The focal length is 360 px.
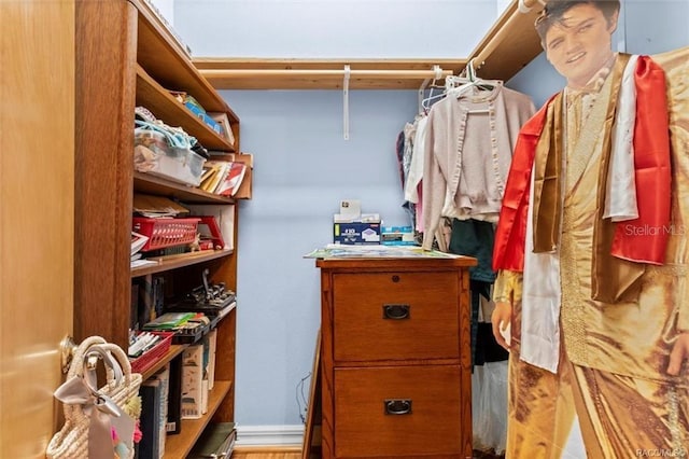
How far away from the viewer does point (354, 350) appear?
1.06m

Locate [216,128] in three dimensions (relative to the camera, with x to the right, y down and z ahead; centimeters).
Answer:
(-56, -44, 156)

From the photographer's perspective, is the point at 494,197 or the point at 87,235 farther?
the point at 494,197

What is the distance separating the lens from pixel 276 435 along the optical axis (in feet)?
5.82

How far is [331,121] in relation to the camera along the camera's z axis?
182 cm

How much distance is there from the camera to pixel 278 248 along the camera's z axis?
182 centimetres

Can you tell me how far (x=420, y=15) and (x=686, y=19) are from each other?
1387mm

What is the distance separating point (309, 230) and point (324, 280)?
781mm

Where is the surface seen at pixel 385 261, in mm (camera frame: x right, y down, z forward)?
(123, 95, 1067)

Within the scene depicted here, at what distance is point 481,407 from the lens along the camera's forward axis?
1.43 m

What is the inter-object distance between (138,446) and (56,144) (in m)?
0.95

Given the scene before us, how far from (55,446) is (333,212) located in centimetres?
140

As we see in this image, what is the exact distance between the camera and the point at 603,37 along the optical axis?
75 centimetres

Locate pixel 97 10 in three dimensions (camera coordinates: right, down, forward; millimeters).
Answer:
(-524, -464, 760)

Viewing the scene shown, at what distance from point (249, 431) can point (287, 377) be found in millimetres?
316

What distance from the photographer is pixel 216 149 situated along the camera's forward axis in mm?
1733

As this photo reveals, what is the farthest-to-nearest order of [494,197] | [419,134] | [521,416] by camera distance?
[419,134], [494,197], [521,416]

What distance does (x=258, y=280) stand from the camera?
5.96ft

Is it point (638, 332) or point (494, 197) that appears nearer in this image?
point (638, 332)

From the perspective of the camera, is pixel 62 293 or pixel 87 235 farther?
pixel 87 235

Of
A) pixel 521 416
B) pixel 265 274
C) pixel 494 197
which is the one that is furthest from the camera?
pixel 265 274

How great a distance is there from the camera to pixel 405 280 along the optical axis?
3.51ft

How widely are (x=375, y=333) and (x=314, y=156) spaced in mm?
1043
